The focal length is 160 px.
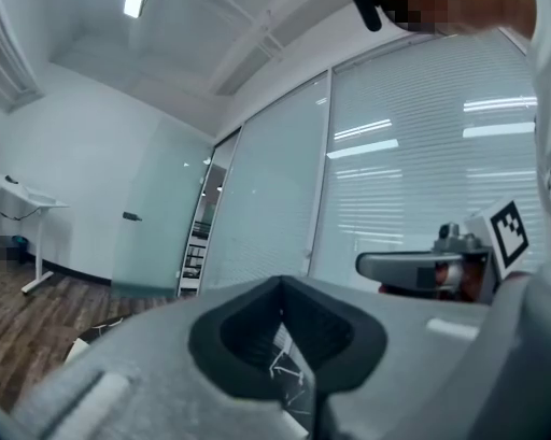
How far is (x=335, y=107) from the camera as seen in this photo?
0.748m

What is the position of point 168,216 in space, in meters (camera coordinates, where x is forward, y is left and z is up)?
(1.865, 1.366, 0.011)

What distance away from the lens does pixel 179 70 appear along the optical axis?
1.697 metres

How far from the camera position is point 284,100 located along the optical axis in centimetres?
112.5

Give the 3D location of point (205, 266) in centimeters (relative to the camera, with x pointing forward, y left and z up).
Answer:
(142.0, 64.0, -43.6)

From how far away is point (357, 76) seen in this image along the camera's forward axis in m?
0.670

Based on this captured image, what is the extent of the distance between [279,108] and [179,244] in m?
2.028

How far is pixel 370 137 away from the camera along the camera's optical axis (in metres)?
0.593

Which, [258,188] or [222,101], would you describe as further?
[222,101]

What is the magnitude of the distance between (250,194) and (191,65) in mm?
2544

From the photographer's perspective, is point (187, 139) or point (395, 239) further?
point (187, 139)

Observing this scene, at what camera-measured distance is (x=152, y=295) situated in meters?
1.769

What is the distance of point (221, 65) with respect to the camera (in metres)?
1.636

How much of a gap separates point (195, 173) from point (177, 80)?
5.206ft

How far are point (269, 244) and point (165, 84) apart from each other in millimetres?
2752

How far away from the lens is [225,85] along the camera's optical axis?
2087mm

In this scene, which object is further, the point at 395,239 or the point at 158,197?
the point at 158,197

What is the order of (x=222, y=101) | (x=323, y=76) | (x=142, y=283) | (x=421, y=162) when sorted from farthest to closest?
(x=222, y=101)
(x=142, y=283)
(x=323, y=76)
(x=421, y=162)

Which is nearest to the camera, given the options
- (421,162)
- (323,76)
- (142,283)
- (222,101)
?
(421,162)

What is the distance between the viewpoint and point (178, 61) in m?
1.593

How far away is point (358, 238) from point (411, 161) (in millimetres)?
348

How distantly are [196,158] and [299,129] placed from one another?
1717 mm

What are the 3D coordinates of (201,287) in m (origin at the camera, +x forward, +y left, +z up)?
(1.388, 0.665, -0.634)
